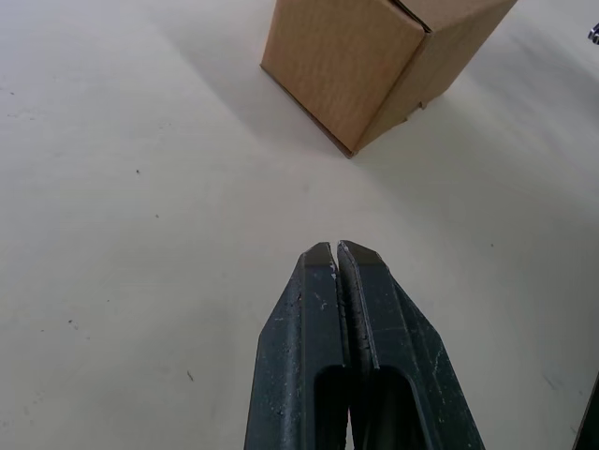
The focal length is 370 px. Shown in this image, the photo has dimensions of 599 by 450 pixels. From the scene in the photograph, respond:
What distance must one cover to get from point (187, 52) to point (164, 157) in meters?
0.061

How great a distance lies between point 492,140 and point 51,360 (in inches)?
9.01

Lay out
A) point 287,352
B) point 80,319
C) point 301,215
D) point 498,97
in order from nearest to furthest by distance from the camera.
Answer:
point 287,352 < point 80,319 < point 301,215 < point 498,97

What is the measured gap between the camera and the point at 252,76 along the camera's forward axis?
0.174 m

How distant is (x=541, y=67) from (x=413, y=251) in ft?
0.742

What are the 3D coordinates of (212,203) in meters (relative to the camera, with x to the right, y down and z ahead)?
(-0.032, -0.007, 0.135)

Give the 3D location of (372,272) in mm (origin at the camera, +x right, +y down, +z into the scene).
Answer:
(14, 10, 75)

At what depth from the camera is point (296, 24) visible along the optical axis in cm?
15.6

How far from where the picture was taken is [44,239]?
0.361ft

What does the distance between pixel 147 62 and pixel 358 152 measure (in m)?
0.101

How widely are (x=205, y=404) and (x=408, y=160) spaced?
13.9 cm

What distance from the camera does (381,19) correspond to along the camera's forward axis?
5.22 inches

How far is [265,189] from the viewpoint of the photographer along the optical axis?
14.6 centimetres

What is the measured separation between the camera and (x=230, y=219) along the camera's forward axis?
0.134 m

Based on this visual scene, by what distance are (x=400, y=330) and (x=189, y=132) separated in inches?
4.60

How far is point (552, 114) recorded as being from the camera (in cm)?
25.1

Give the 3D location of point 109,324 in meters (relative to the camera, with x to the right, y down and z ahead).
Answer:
(-0.055, 0.029, 0.104)

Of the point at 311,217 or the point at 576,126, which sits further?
the point at 576,126

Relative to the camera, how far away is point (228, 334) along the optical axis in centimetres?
11.3

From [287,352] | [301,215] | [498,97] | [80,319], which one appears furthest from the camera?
[498,97]

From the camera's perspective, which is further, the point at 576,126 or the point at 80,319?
the point at 576,126

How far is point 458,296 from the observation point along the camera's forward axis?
0.150m

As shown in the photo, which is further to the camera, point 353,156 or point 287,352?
point 353,156
